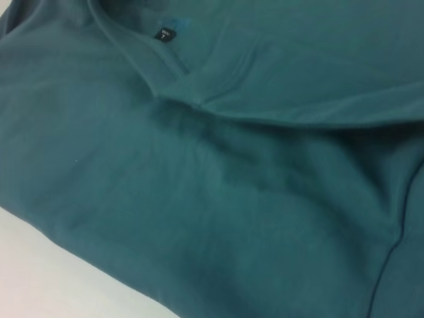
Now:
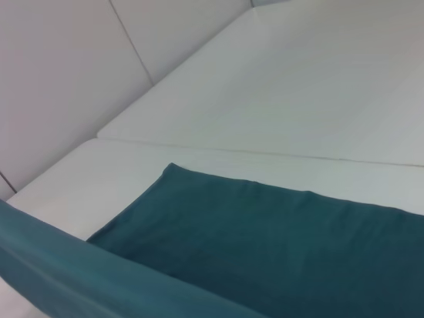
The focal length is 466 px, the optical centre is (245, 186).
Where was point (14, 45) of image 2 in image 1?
out of view
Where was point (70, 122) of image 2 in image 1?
out of view
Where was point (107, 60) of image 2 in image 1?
out of view
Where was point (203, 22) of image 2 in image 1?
out of view
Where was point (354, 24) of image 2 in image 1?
out of view
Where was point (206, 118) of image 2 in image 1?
out of view
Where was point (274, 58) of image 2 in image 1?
out of view
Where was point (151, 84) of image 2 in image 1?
out of view
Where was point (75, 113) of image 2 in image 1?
out of view
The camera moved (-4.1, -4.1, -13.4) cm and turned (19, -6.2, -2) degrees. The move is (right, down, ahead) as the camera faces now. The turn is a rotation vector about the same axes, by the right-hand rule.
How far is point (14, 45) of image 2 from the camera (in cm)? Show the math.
Same point in image 1: out of view, so can't triangulate
Depth by eye: about 86.8 cm
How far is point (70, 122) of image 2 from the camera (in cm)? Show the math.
Same point in image 1: out of view, so can't triangulate
Depth by eye: about 96.6 cm
